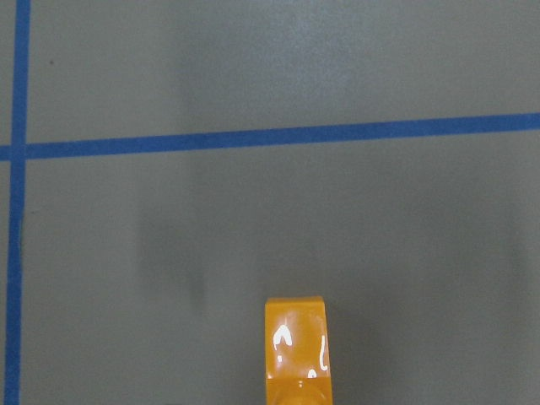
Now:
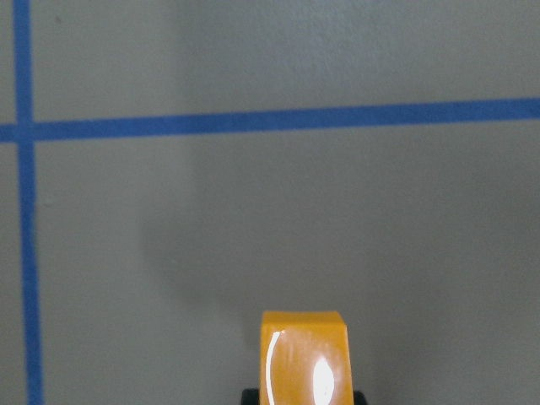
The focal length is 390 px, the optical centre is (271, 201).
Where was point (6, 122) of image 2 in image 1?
[2, 144]
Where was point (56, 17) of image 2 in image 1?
[50, 60]
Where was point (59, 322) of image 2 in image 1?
[38, 315]
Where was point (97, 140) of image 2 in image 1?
[79, 159]
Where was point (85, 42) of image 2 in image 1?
[73, 80]
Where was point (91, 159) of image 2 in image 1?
[73, 175]
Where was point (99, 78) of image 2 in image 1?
[83, 108]
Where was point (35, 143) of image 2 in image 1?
[28, 161]
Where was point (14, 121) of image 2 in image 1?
[8, 143]
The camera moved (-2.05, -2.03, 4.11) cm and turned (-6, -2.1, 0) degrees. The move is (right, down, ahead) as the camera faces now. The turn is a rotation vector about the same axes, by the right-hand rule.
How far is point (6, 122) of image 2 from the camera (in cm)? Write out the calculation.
Match in image 1: (2, 144)
Lens distortion: small
Corrected for the turn = (2, 144) rotated by (6, 2.1, 0) degrees = (17, 103)
Disparity in y = 103 - 122 = -19 px
Pixels from centre = 103 - 201 = -98 px
Depth = (focal length * move down - pixels from centre * move ahead) / disparity = (390 * (-2.03) - (-98) * 4.11) / (-19) = (-791.7 - (-402.78)) / (-19) = -388.92 / (-19) = 20.5 cm
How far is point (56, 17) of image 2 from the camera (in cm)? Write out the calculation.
Match in image 1: (50, 60)
Lens distortion: small
Corrected for the turn = (50, 60) rotated by (6, 2.1, 0) degrees = (59, 15)
Disparity in x = 59 - 56 = 3 px, too small to triangulate
Depth: about 20.3 cm
